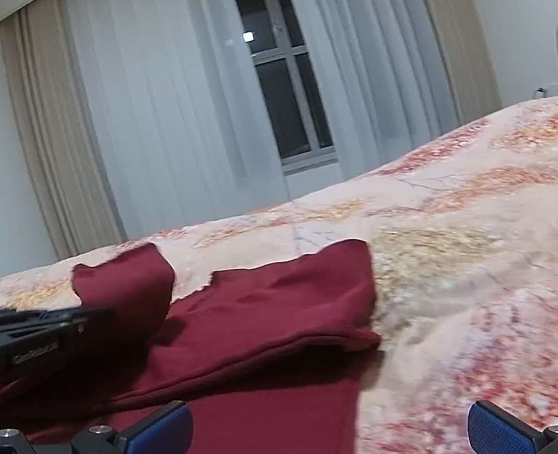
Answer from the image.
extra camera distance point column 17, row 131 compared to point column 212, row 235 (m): 1.86
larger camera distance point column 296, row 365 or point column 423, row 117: point column 423, row 117
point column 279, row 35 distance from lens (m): 3.35
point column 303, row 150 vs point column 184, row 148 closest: point column 184, row 148
